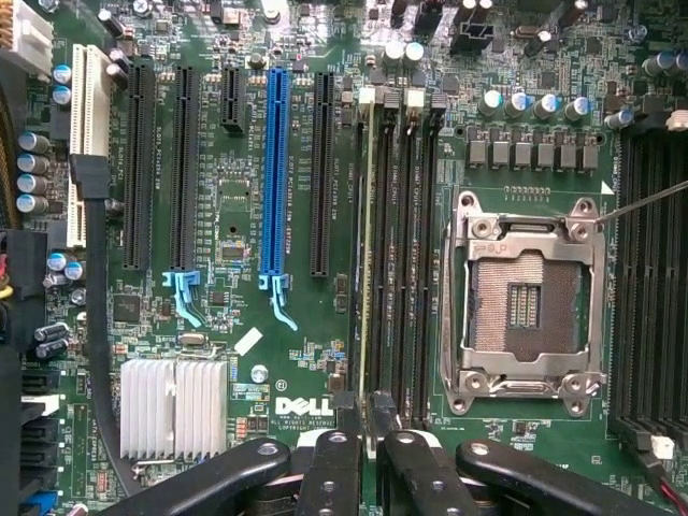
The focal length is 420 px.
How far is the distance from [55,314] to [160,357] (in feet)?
0.171

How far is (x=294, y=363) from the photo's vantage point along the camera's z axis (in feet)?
0.638

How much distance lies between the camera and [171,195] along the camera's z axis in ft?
0.605

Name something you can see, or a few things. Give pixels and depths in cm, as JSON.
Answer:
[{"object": "empty processor socket", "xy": [528, 302], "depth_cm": 19.4}, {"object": "green motherboard", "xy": [246, 182], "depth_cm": 19.3}, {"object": "finned silver heatsink", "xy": [172, 403], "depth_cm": 18.5}]

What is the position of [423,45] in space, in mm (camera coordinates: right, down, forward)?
(37, -101, 194)

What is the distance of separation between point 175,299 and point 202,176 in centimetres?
5.7

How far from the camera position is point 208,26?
7.54 inches

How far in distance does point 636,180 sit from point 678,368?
9.0 centimetres

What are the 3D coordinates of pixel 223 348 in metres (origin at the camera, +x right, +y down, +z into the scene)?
(-0.054, 0.039, 0.192)

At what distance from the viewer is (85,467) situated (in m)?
0.193

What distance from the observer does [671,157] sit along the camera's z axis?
0.193 meters

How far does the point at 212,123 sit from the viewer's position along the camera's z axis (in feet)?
0.631

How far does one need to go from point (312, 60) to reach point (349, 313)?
0.117 m

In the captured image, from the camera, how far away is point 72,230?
177 millimetres

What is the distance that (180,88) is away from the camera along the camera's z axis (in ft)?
0.602
